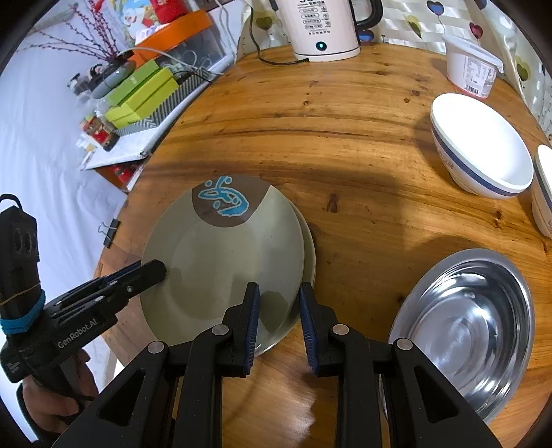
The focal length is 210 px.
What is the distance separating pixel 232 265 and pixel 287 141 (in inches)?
6.15

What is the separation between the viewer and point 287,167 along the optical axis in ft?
0.69

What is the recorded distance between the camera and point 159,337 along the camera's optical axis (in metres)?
0.14

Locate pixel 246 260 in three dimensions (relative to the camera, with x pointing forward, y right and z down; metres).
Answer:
(0.146, -0.020, 0.019)

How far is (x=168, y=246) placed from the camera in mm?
172

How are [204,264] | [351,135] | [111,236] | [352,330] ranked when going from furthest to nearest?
[111,236] → [351,135] → [204,264] → [352,330]

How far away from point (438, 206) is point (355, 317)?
0.12 m

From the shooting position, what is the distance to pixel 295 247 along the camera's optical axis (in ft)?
0.43

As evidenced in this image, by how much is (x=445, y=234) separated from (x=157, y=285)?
0.811ft

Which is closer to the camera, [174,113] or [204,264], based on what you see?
[204,264]

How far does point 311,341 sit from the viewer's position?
77 millimetres

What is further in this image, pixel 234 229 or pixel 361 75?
pixel 361 75

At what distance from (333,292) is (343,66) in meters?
0.37

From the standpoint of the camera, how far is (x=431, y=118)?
11.6cm

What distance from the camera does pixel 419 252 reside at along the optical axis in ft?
0.45

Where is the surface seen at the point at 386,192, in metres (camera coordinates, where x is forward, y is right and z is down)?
(0.165, 0.097, -0.036)

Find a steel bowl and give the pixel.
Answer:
(466, 327)

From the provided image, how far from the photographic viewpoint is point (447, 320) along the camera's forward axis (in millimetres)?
107

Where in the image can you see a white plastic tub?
(471,69)
